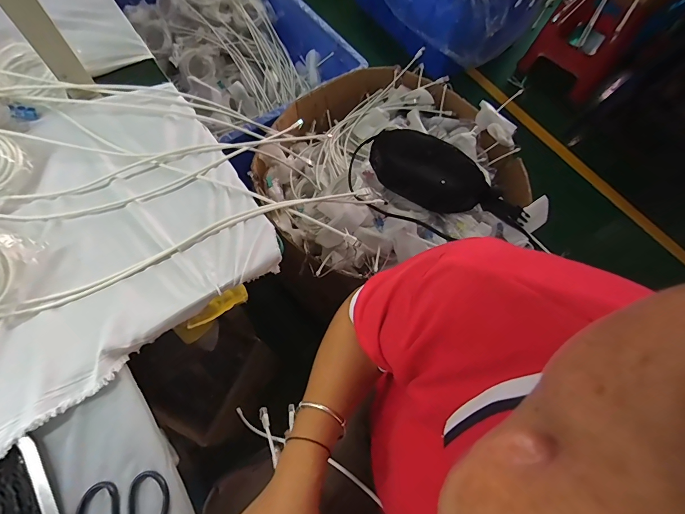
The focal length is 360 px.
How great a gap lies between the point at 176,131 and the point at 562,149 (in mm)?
1493

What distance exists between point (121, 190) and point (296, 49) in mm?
944

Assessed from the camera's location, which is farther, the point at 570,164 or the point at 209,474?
the point at 570,164

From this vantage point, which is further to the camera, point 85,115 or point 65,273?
point 85,115

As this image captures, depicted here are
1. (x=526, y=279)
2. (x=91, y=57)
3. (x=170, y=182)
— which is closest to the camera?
(x=526, y=279)

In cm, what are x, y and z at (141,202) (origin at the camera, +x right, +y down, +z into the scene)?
(-27.5, -7.4, 49.0)

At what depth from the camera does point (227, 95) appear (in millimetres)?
1124

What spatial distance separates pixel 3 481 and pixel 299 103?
87.9cm

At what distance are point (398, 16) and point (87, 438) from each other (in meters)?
1.78

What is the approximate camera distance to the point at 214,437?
71.1 cm

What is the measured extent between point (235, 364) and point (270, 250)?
0.72 meters

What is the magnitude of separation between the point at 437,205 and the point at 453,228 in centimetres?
6.3

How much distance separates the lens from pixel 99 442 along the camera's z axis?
0.39 meters

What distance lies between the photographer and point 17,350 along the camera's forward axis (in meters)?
0.41

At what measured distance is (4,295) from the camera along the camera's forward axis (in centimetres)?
39.8

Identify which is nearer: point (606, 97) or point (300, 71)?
point (300, 71)

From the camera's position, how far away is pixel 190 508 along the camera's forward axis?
0.40 metres

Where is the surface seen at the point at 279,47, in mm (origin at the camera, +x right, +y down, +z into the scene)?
(-206, -685, 1175)

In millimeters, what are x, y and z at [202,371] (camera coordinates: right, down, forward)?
(-410, 337, 1053)

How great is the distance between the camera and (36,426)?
379 millimetres

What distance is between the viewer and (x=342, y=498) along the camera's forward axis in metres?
0.49

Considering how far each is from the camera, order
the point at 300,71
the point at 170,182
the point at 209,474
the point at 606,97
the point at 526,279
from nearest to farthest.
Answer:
1. the point at 526,279
2. the point at 170,182
3. the point at 209,474
4. the point at 300,71
5. the point at 606,97

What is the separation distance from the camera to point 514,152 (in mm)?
874
